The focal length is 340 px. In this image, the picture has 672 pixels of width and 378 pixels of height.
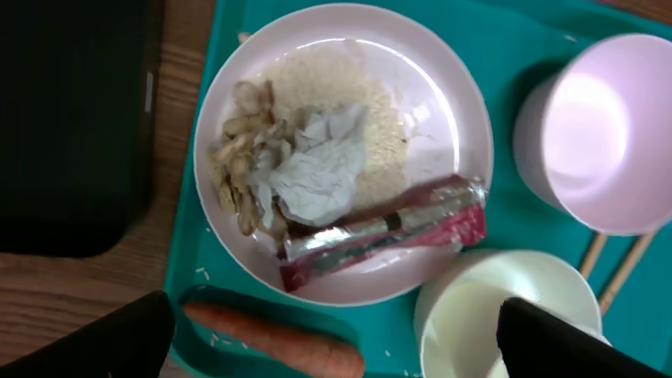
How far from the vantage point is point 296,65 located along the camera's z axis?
21.5cm

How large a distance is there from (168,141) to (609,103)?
30.6cm

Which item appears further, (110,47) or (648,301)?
(648,301)

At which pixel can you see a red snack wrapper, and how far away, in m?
(389, 236), 0.190 m

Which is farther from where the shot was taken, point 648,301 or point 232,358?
point 648,301

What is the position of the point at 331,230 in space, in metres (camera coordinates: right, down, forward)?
(-0.003, 0.021, 0.181)

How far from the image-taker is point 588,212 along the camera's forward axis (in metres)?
0.23

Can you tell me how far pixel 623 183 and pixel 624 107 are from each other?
54 mm

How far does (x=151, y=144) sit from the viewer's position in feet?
0.70

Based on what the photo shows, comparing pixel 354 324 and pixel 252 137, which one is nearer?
pixel 252 137

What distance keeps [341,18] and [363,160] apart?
0.09 metres

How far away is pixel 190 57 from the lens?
21.5 centimetres

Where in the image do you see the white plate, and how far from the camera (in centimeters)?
(462, 117), 22.7 centimeters

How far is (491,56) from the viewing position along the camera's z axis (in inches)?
9.31

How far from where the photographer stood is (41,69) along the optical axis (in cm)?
20.3

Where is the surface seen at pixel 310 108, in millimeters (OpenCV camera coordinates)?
(-17, -50, 211)

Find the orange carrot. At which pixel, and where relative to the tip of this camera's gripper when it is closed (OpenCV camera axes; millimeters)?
(274, 341), offset (-39, 64, 124)

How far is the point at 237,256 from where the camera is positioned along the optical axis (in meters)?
0.21

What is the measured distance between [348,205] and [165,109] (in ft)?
0.44

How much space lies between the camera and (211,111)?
20.3cm
